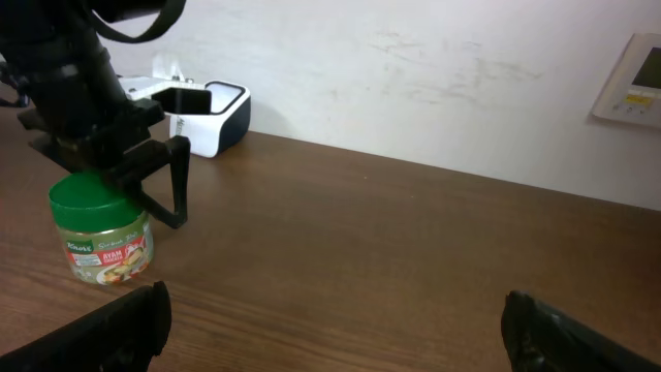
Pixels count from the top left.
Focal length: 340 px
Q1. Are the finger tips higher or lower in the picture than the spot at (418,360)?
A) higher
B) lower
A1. A) higher

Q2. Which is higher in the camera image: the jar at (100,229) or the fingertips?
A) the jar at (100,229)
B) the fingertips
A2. A) the jar at (100,229)

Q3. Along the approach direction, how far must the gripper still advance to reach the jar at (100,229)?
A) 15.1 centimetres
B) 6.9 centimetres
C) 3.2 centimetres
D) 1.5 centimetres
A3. A) 15.1 centimetres

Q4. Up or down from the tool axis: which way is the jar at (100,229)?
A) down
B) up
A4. A) down

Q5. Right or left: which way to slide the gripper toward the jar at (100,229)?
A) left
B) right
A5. A) left

